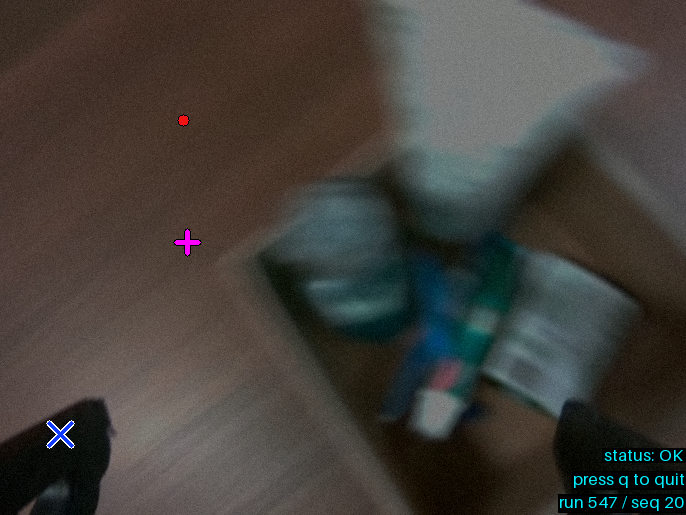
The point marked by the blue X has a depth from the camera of 8 cm.
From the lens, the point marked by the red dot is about 38 cm away.
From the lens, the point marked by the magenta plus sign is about 36 cm away.
